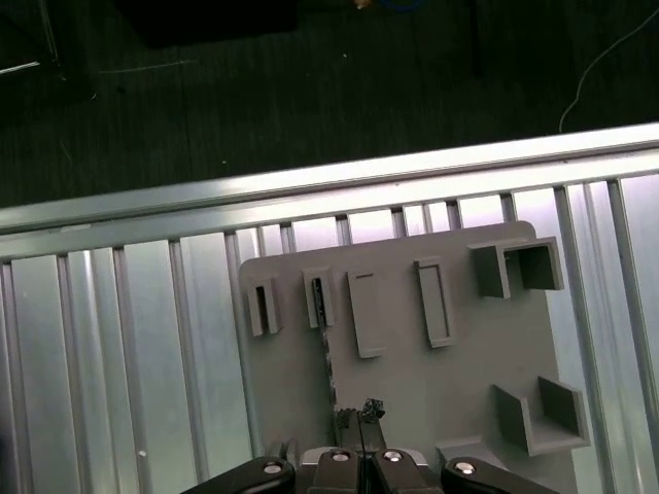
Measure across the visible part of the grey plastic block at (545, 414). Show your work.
Real size ≈ 5.2 cm
Edge pixels: (499, 423), (583, 408)
Apparent size = √((583 - 499)² + (423 - 408)²) = 85 px
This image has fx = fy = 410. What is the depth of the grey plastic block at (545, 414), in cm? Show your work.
Depth = focal length × real size / apparent size = 410 × 5.2 / 85 = 25.1 cm
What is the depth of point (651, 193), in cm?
29.4
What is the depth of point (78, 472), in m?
0.276
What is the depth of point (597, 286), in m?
0.290
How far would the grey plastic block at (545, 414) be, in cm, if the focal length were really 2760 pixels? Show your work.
Depth = focal length × real size / apparent size = 2760 × 5.2 / 85 = 168.8 cm
